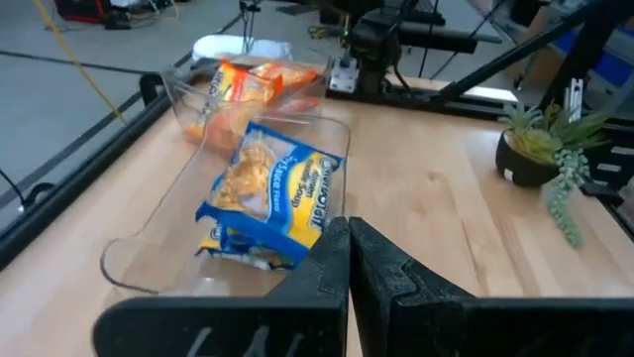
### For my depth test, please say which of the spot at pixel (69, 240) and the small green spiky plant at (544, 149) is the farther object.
The small green spiky plant at (544, 149) is deeper.

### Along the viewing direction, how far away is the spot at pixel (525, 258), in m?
Around 0.384 m.

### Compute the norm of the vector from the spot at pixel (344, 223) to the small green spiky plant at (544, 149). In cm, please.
46.2 cm or so.

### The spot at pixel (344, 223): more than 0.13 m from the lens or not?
no

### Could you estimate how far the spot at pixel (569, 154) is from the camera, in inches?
Roughly 17.7 in.

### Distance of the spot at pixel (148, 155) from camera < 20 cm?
no

